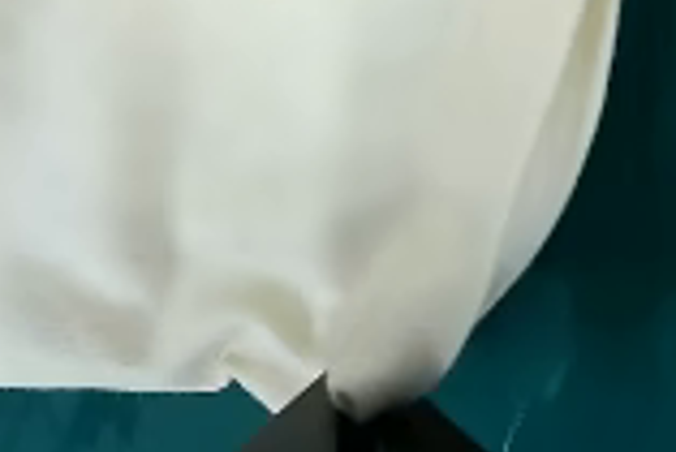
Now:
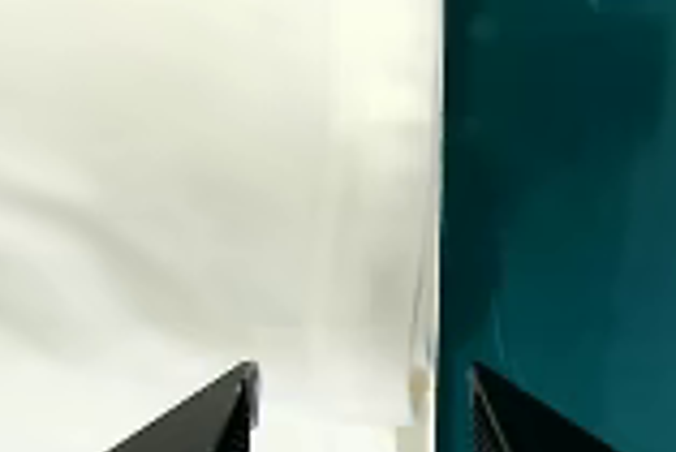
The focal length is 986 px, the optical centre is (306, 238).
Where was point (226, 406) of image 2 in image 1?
on the gripper
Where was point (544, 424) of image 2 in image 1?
on the gripper
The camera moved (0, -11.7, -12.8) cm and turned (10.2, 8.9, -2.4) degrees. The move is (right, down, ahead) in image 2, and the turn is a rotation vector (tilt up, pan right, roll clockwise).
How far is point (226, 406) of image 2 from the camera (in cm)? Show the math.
In image 1: it moves with the camera, so can't triangulate
Estimated depth: about 14.6 cm
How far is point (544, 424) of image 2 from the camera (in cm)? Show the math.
In image 1: it moves with the camera, so can't triangulate
Estimated depth: about 13.7 cm
